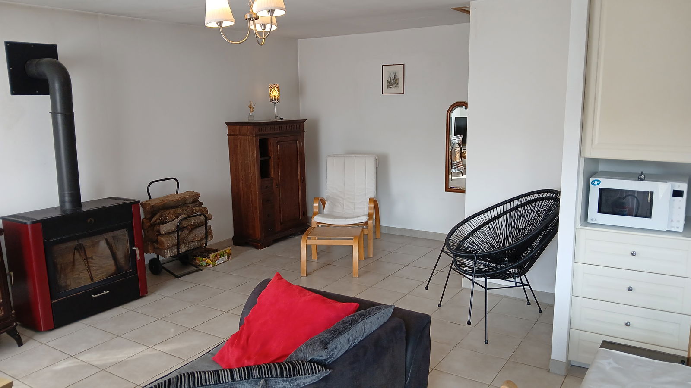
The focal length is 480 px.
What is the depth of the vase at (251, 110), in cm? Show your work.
Edge pixels: (251, 101), (250, 120)
Physical size ≈ 22.8 cm
Size in the image = √((251 - 250)² + (120 - 101)²) = 19 px
Distance = focal length × physical size / size in the image = 480 × 22.8 / 19 = 576.0 cm
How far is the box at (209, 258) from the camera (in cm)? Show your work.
Edge pixels: (191, 258), (231, 256)
Physical size ≈ 41.0 cm
Size in the image = √((231 - 191)² + (258 - 256)²) = 40 px
Distance = focal length × physical size / size in the image = 480 × 41.0 / 40 = 492.0 cm
